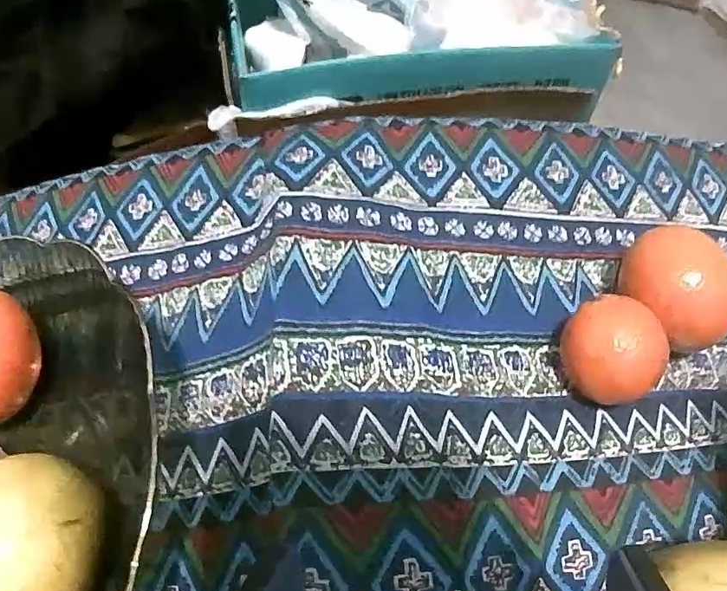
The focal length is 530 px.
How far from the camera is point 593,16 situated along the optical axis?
401 millimetres

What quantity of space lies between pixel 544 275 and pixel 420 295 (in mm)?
68

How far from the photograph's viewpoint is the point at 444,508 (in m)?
0.183

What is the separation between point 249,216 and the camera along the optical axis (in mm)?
280

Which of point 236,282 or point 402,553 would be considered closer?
point 402,553

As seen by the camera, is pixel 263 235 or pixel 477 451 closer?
pixel 477 451

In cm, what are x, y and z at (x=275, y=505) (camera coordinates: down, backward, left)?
(7.3, -17.7, 3.3)

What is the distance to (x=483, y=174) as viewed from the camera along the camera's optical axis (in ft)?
0.933

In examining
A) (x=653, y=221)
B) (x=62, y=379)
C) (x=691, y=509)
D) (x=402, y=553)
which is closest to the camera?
(x=402, y=553)

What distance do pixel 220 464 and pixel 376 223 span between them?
0.432 feet

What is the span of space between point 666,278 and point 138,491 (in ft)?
0.823

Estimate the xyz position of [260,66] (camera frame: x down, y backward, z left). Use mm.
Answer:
(-225, -479, 105)

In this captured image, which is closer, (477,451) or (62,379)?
(477,451)

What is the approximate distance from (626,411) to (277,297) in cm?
16.4

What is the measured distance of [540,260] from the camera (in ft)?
0.860

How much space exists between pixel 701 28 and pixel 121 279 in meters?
1.789

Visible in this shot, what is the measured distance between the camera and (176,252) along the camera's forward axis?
0.277 meters

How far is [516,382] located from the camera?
220 mm

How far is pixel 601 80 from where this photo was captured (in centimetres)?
46.0

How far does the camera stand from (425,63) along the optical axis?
0.414 m

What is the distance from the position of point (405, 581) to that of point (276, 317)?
4.52 inches

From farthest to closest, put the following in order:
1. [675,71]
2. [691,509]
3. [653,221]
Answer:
1. [675,71]
2. [653,221]
3. [691,509]

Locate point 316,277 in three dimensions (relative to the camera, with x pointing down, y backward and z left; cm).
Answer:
(-0.8, -23.4, 2.1)
